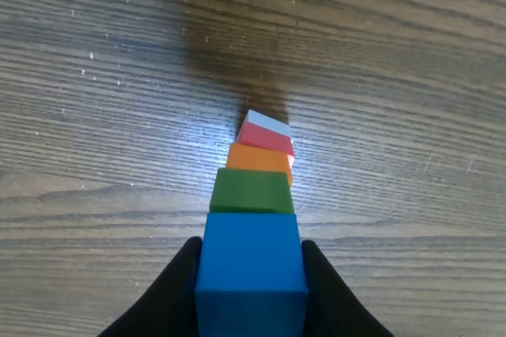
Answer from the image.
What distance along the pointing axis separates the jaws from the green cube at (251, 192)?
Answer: About 2.0 centimetres, forward only.
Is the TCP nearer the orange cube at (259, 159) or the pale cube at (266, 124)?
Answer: The orange cube, it's closer.
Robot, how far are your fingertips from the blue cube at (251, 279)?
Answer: Looks like 2.1 centimetres.
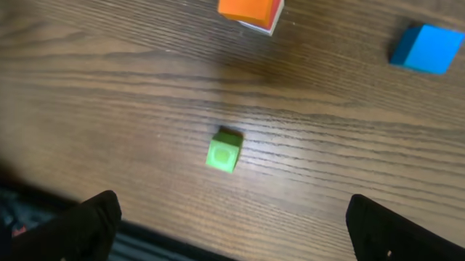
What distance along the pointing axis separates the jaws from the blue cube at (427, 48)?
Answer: About 9.2 centimetres, forward only.
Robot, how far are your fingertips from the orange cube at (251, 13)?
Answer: Looks like 9.8 centimetres.
